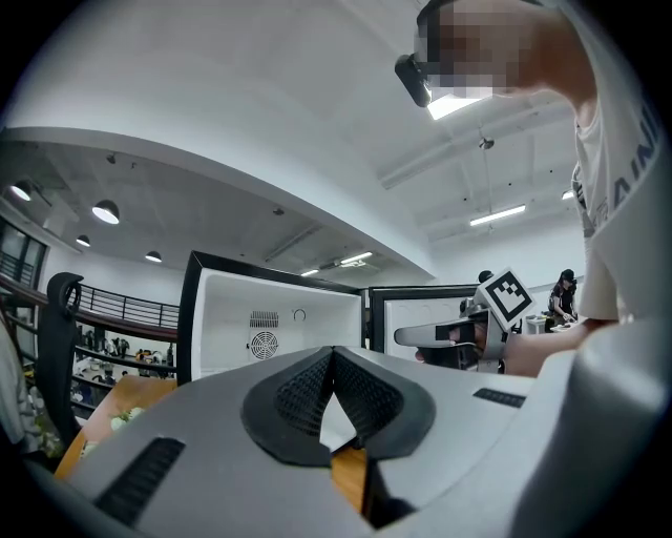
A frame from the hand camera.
nearest to cam (the point at column 234, row 207|the point at column 242, row 314):
The point at column 242, row 314.
the point at column 338, row 151 distance from lens:
1.93 m.
the point at column 426, row 262 depth estimate:
3.78 m.
depth at the point at column 341, row 214:
1.75 m.
the point at column 261, row 180 depth value:
1.12 m.
distance the point at column 261, row 180 to the point at column 242, row 314:
1.16 m.
the point at column 355, row 149 distance from lens:
2.16 m.
distance between the point at column 341, row 214 and the point at column 234, row 207:
2.10 m.
